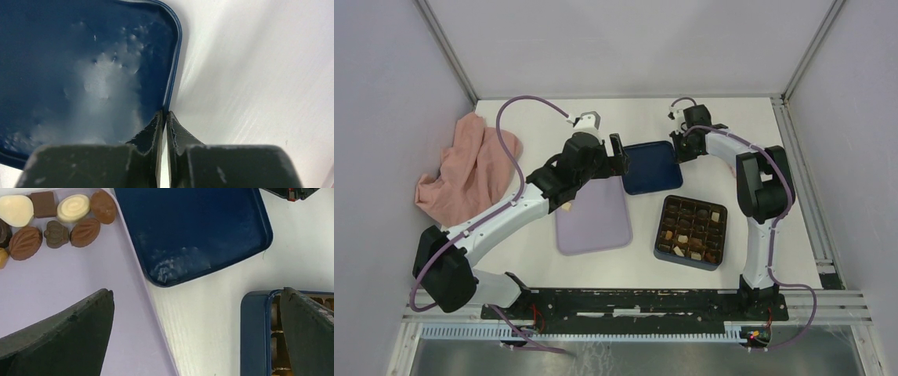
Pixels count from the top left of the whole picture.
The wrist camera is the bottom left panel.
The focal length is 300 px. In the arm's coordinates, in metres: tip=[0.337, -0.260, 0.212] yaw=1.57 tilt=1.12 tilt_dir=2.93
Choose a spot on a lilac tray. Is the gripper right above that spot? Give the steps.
Lilac tray: at (117, 345)
Where the gripper would land: (127, 306)
Gap right in the image ~ -0.009 m
Gap up in the image ~ -0.042 m
Image right, in the arm's axes = (cos(yaw), sin(yaw)) = (cos(1.57), sin(1.57)) = (0.001, 1.000)
Image up, in the arm's axes = (-sin(yaw), cos(yaw)) = (-1.000, 0.001)
Move = gap right * image right + gap up * image up = -0.009 * (0.001, 1.000) + (-0.042) * (-1.000, 0.001) = (0.042, -0.009) m
Target = tip + move = (0.337, -0.260) + (0.042, -0.009) = (0.379, -0.269) m
Length of the move = sqrt(0.042**2 + (-0.009)**2) = 0.043 m
Lined up (within 0.02 m)? 0.043 >= 0.02, so no
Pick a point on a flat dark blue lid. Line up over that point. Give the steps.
Flat dark blue lid: at (184, 201)
Where the gripper would land: (127, 306)
Gap right in the image ~ 0.066 m
Gap up in the image ~ 0.130 m
Image right, in the arm's axes = (cos(yaw), sin(yaw)) = (cos(1.57), sin(1.57)) = (0.001, 1.000)
Image up, in the arm's axes = (-sin(yaw), cos(yaw)) = (-1.000, 0.001)
Move = gap right * image right + gap up * image up = 0.066 * (0.001, 1.000) + 0.130 * (-1.000, 0.001) = (-0.130, 0.066) m
Target = tip + move = (0.337, -0.260) + (-0.130, 0.066) = (0.207, -0.194) m
Length of the move = sqrt((-0.130)**2 + 0.066**2) = 0.146 m
Lined up to begin with (within 0.02 m)? 0.146 >= 0.02, so no
